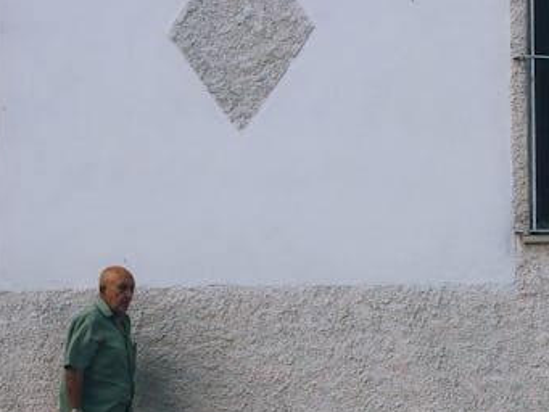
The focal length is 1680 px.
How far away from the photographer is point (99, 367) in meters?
8.30

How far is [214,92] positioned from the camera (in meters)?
8.73

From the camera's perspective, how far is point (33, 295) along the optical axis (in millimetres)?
8766

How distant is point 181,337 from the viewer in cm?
871

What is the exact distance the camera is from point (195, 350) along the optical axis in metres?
8.70

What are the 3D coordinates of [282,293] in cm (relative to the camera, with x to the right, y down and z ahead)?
(4, 45, 864)

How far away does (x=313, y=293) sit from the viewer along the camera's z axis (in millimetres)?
8621

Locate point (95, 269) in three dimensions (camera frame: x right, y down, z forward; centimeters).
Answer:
(-93, 33, 875)

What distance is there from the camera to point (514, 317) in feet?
27.9

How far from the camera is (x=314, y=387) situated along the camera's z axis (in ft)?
28.2

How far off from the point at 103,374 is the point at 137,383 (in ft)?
1.50

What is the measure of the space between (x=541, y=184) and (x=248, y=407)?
1.92 meters

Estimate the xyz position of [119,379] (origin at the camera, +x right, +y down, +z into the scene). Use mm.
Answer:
(-764, 856, 8334)

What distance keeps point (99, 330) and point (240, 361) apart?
0.81 m

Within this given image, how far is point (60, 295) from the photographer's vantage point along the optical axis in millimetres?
8755
